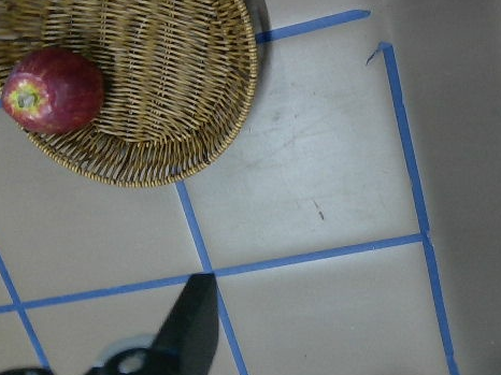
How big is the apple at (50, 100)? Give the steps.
Real size ≈ 7.6 cm
Opposite edges: (43, 132), (64, 49)
Size in the image = √((64 − 43)² + (132 − 49)²) = 86 px
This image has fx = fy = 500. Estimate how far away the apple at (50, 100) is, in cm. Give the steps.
Distance from the camera = focal length × real size / size in the image = 500 × 7.6 / 86 = 44.2 cm
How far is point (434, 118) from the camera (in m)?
0.483
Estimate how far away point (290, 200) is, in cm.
52.1
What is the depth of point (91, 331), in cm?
59.3
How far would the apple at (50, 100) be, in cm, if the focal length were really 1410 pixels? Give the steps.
Distance from the camera = focal length × real size / size in the image = 1410 × 7.6 / 86 = 124.6 cm
